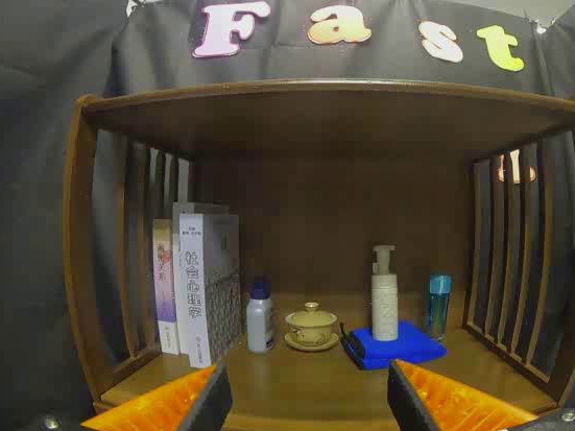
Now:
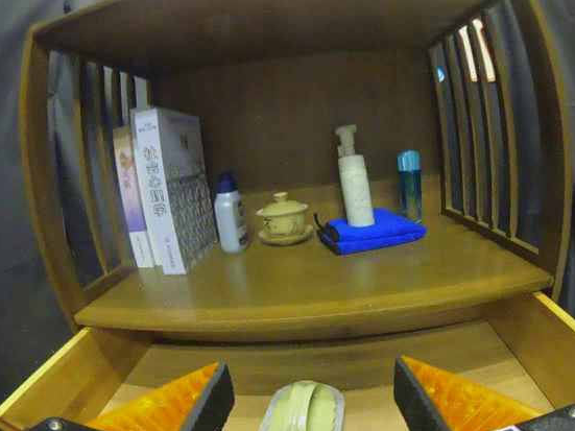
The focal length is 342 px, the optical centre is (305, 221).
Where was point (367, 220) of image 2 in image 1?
[392, 335]
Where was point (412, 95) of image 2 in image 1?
[451, 210]
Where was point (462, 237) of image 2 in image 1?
[479, 357]
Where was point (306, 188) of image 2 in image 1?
[336, 295]
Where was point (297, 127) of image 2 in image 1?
[335, 233]
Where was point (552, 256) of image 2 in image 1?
[561, 382]
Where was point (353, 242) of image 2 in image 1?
[377, 360]
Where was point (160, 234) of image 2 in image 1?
[191, 332]
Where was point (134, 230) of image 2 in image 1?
[163, 319]
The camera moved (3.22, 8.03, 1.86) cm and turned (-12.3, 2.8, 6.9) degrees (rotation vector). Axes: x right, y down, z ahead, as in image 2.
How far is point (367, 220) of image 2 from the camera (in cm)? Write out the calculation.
Same point in image 1: (392, 335)
Lens distortion: too large to triangulate
Estimated depth ≈ 53.8 cm
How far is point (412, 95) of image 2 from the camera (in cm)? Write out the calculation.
Same point in image 1: (451, 210)
Lens distortion: too large to triangulate
Estimated depth ≈ 57.7 cm
